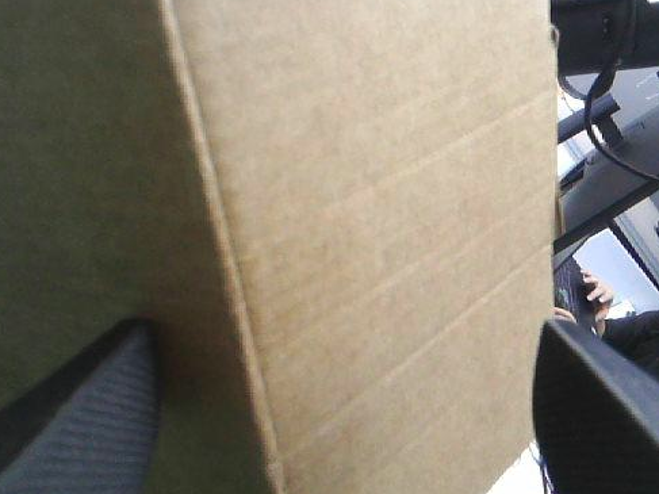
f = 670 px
**Question:** How far from the camera would you say the box at 366,173 is in centimetres? Just the number.
**Answer:** 13.4

**Question:** Depth-wise, the spot at 84,84 or the spot at 42,489: which comes first?
**Answer:** spot at 42,489

**Question:** What's farther from the viewpoint: the spot at 468,117 or the spot at 187,409?
**Answer:** spot at 468,117

**Question:** Work out how far the spot at 271,138 is from the camera's viewpoint. (in centimetres) Just the number.
**Answer:** 11.3

**Question:** What's the camera's distance to the spot at 199,412 in centimetres? Just the number.
**Answer:** 12.7

**Question:** How far back from the lens is the spot at 152,137 in centimetres? Just the number.
**Answer:** 10.4

